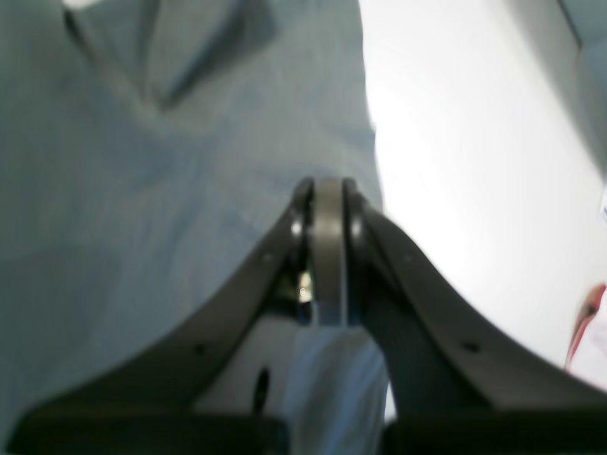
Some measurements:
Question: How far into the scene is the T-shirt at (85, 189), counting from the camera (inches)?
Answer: 6.7 inches

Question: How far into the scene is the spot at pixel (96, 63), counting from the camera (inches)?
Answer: 6.8 inches

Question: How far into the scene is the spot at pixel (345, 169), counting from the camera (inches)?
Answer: 9.5 inches

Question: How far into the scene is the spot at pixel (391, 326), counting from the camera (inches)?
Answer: 3.1 inches

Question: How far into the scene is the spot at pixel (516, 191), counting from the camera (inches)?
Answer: 13.7 inches

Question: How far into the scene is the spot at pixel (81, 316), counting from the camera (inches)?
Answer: 6.7 inches

